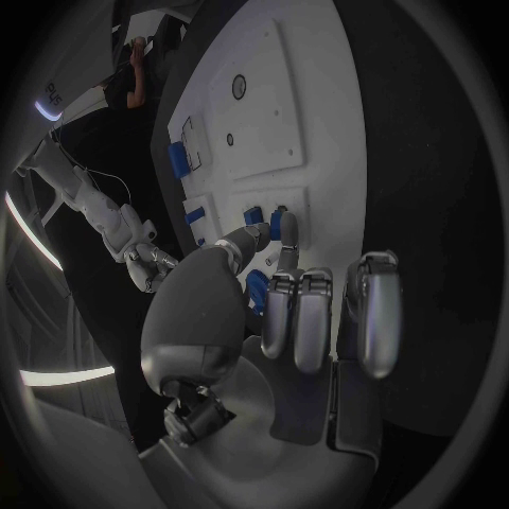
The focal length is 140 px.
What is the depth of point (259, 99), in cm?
10.4
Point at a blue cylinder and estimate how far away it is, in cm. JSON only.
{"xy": [175, 151], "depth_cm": 23.5}
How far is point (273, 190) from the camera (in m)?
0.141
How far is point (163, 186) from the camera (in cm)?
50.7
